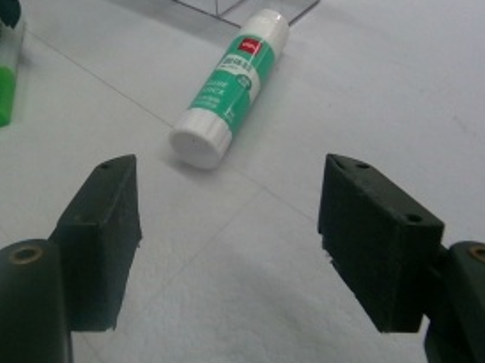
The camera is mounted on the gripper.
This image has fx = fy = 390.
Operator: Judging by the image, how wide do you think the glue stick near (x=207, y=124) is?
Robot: The span of the glue stick near (x=207, y=124) from edge to edge is 23mm.
